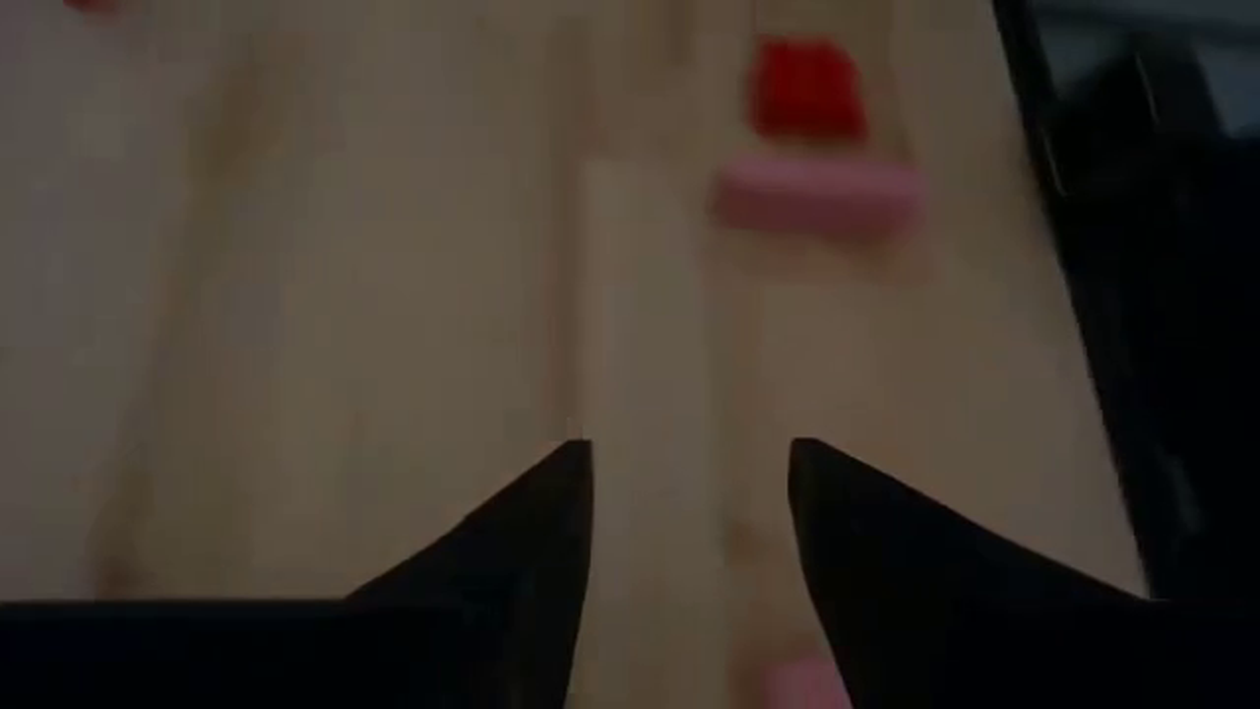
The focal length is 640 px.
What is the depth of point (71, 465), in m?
0.191
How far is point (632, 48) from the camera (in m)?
0.277
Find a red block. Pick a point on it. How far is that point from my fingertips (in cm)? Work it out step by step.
Where the fingertips would meet: pixel (693, 472), depth: about 11.0 cm
Red block: pixel (808, 99), depth: about 25.9 cm
Forward = object depth - fingertip depth = 25.9 - 11.0 = 14.9 cm
Right of the fingertips: about 6.1 cm
Down from the fingertips: about -12.6 cm
Straight-line distance = sqrt(forward^2 + right^2 + down^2) = sqrt(14.9^2 + 6.1^2 + (-12.6)^2) = 20.4 cm
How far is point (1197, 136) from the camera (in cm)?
23.0
